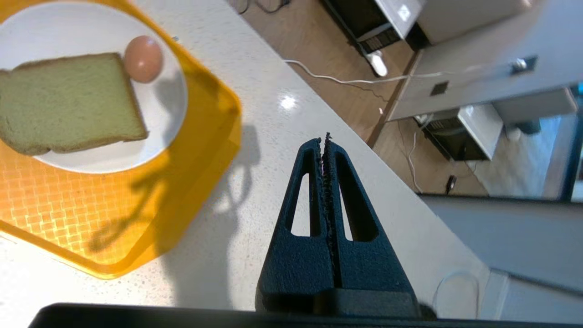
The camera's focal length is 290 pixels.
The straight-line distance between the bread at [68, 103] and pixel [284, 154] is 30.5 cm.
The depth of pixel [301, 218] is 51.2 cm.
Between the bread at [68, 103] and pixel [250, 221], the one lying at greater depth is pixel [250, 221].
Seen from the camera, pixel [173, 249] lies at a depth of 41.2 cm.
